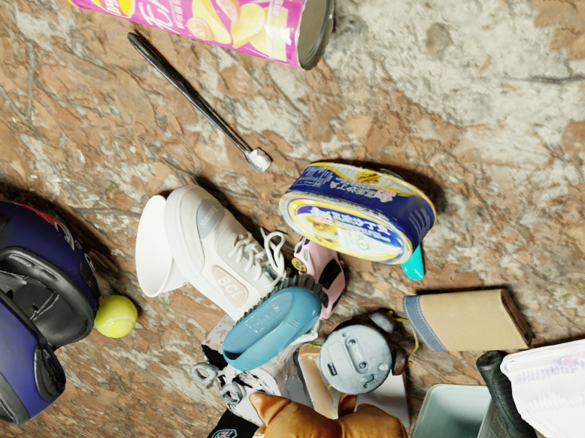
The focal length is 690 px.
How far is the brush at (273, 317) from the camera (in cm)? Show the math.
Opposite edges: (229, 365), (319, 285)
Real size across the line of sight ≈ 12.7 cm
Size in pixels = √((319 − 229)² + (365 − 285)²) = 120 px
Distance = focal length × real size ÷ size in pixels = 690 × 12.7 ÷ 120 = 73.0 cm
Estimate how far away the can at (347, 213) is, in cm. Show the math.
Opposite edges: (286, 191), (428, 231)
Real size across the line of sight ≈ 13.8 cm
Size in pixels = √((428 − 286)² + (231 − 191)²) = 148 px
Distance = focal length × real size ÷ size in pixels = 690 × 13.8 ÷ 148 = 64.3 cm
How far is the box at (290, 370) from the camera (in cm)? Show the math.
Opposite edges: (191, 368), (411, 422)
Real size across the line of sight ≈ 30.2 cm
Size in pixels = √((411 − 191)² + (422 − 368)²) = 227 px
Distance = focal length × real size ÷ size in pixels = 690 × 30.2 ÷ 227 = 91.8 cm
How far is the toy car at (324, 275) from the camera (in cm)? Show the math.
Opposite edges: (301, 237), (336, 306)
Real size across the line of sight ≈ 8.4 cm
Size in pixels = √((336 − 301)² + (306 − 237)²) = 77 px
Distance = focal length × real size ÷ size in pixels = 690 × 8.4 ÷ 77 = 75.3 cm
